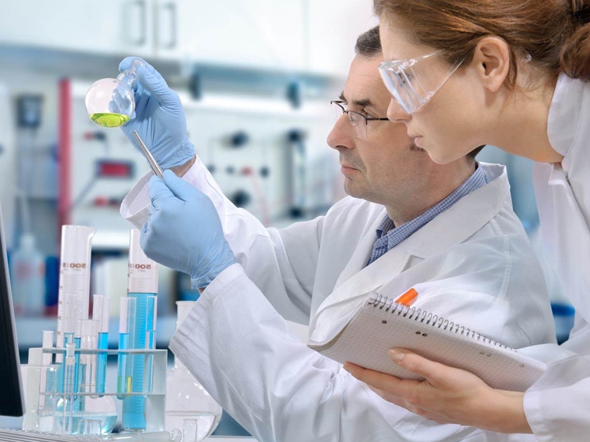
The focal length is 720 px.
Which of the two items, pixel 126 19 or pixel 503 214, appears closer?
pixel 503 214

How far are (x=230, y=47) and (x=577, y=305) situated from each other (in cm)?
211

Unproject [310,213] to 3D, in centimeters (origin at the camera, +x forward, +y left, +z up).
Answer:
(301, -6, 3)

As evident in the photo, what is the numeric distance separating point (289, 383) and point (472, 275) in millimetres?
361

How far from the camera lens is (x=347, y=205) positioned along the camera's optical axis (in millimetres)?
1724

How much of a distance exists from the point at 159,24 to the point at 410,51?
1984 mm

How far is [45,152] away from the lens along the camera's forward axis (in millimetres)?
2744

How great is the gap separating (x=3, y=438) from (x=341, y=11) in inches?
99.0

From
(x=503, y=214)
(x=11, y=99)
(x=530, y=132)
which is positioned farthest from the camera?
(x=11, y=99)

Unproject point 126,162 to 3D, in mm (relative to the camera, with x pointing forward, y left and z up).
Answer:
(2793, 651, 225)

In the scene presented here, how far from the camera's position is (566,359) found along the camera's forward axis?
3.64 feet

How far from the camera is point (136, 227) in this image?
1642 mm

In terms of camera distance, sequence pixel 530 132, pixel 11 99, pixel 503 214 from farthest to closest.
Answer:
pixel 11 99 → pixel 503 214 → pixel 530 132

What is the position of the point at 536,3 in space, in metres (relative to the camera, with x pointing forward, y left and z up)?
(1.06, -0.35, 0.32)

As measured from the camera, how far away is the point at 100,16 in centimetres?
283

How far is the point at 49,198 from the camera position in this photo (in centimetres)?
274

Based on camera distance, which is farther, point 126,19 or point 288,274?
point 126,19

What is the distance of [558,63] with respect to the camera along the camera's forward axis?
42.5 inches

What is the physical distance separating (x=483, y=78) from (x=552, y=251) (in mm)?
334

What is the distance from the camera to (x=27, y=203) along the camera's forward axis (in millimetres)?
2714

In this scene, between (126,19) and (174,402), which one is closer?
(174,402)

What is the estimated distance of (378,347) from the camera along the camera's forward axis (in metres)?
1.01

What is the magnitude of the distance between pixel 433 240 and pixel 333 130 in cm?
32
